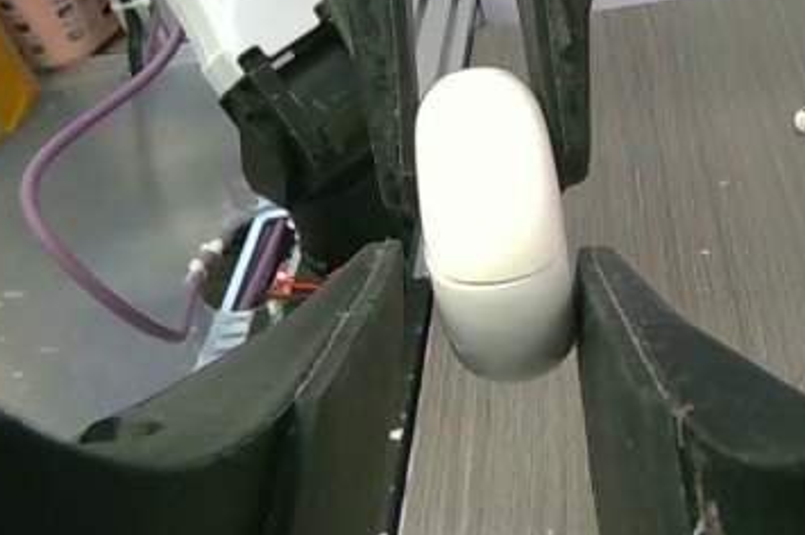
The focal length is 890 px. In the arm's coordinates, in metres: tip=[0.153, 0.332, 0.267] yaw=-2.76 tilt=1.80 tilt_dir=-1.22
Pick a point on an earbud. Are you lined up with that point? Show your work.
Earbud: pixel (495, 241)
Where the gripper would land if it went straight down: (487, 261)
Gap right in the image ≈ 0.005 m
Gap up in the image ≈ -0.019 m (measured parallel to the ground, though from here the point appears above the landing spot)
Image right, in the arm's axes = (cos(yaw), sin(yaw)) = (cos(-2.76), sin(-2.76)) = (-0.928, -0.372)
Image up, in the arm's axes = (-sin(yaw), cos(yaw)) = (0.372, -0.928)
Move = gap right × image right + gap up × image up = 0.005 × (-0.928, -0.372) + (-0.019) × (0.372, -0.928) = (-0.012, 0.016) m
Target = tip + move = (0.153, 0.332) + (-0.012, 0.016) = (0.141, 0.348) m
Distance to move = √((-0.012)² + 0.016²) = 0.02000 m
Lined up (within 0.02 m)? 0.02000 ≥ 0.02, so no
